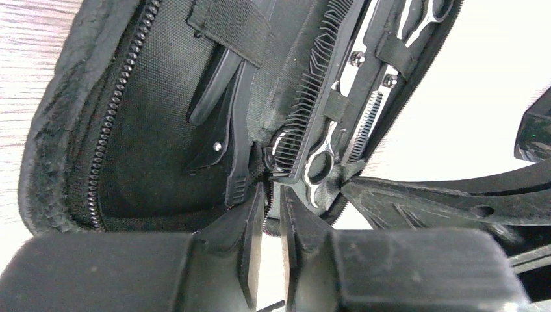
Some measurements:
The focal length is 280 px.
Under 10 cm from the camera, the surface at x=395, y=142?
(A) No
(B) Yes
(A) No
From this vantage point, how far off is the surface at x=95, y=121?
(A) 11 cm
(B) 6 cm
(A) 11 cm
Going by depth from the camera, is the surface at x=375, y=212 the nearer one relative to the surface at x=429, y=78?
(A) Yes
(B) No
(A) Yes
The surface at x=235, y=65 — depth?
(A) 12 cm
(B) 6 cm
(A) 12 cm
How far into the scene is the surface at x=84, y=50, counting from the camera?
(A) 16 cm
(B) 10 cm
(B) 10 cm
